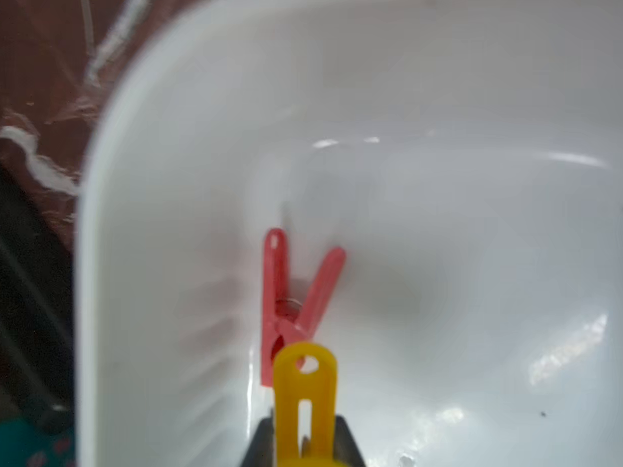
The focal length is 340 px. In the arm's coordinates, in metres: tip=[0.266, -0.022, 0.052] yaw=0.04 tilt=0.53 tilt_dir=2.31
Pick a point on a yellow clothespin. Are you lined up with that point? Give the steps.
Yellow clothespin: at (305, 392)
Spot straight below the gripper: (334, 376)
Gap right in the picture ≈ 0.006 m (measured in the arm's xy plane; from this camera angle, the point appears left of the landing spot)
Gap up in the picture ≈ 0.019 m (measured in the arm's xy plane; from this camera angle, the point appears below the landing spot)
Picture right, in the arm's axes = (cos(yaw), sin(yaw)) = (cos(0.04), sin(0.04)) = (0.999, 0.040)
Picture up, in the arm's axes = (-sin(yaw), cos(yaw)) = (-0.040, 0.999)
Move = gap right · picture right + gap up · picture up = 0.006 · (0.999, 0.040) + 0.019 · (-0.040, 0.999) = (0.005, 0.019) m
Target = tip + move = (0.266, -0.022) + (0.005, 0.019) = (0.271, -0.003) m
Distance to move = √(0.005² + 0.019²) = 0.01965 m
Lined up (within 0.02 m)? 0.01965 < 0.02, so yes
